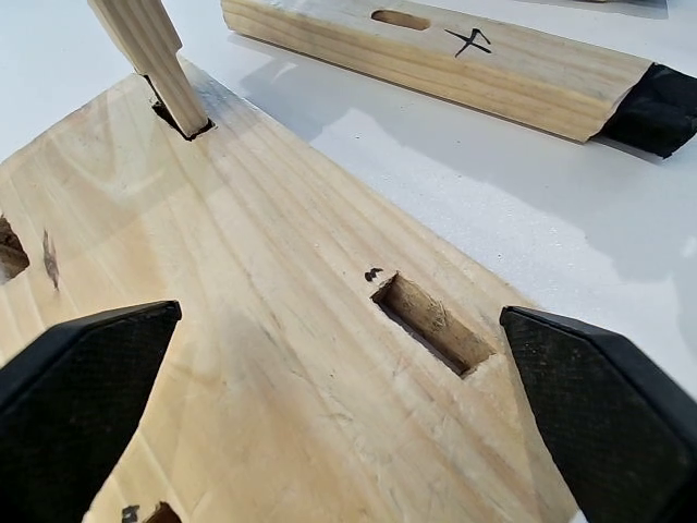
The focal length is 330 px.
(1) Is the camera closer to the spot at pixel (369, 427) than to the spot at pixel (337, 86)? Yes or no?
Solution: Yes.
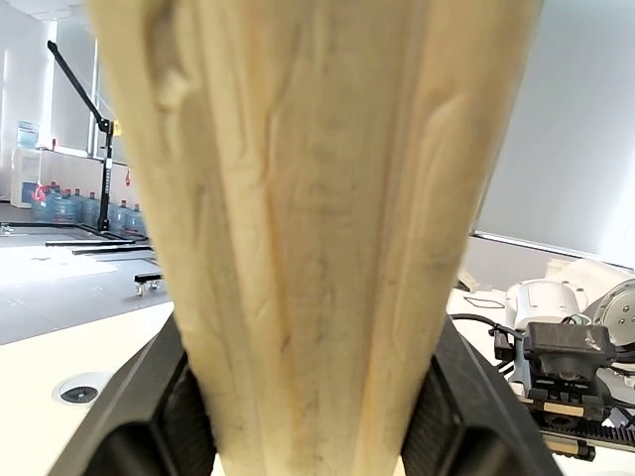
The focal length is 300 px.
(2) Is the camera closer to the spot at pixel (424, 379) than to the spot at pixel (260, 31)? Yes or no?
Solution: No.
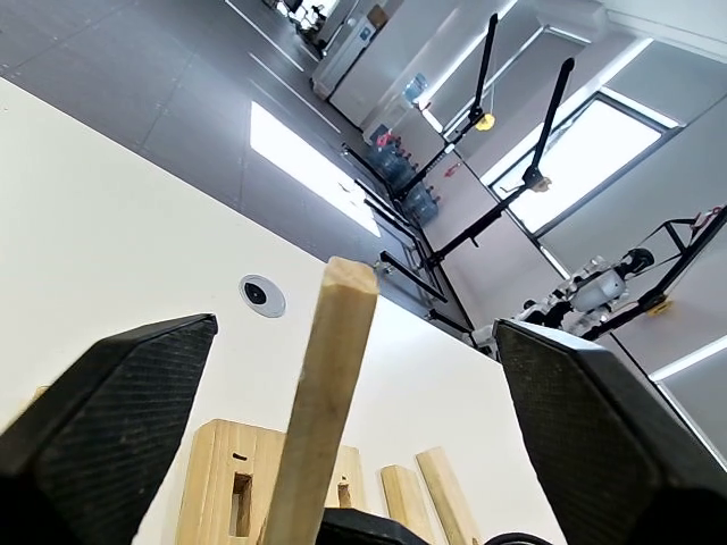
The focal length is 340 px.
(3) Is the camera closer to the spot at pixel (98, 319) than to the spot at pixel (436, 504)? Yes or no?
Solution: Yes.
